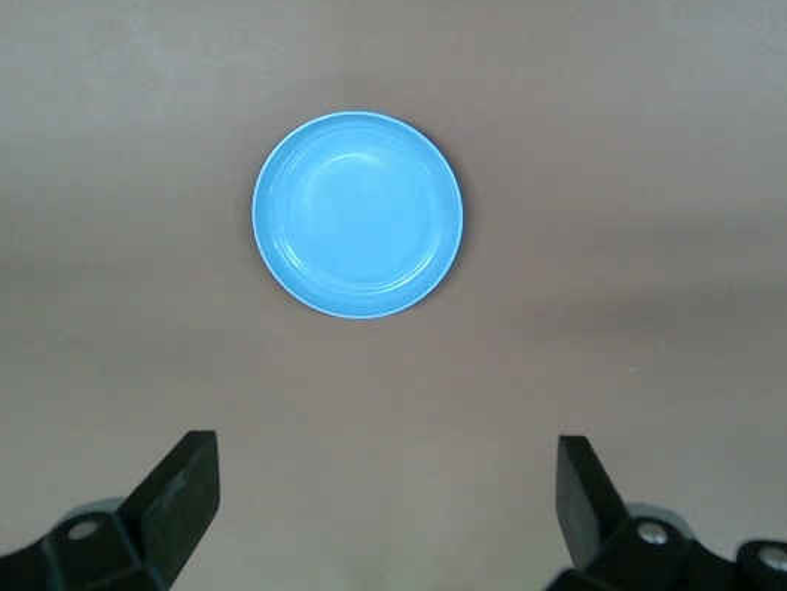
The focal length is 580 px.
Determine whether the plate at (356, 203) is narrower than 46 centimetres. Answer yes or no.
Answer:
yes
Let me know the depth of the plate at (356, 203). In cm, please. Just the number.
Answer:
56.2
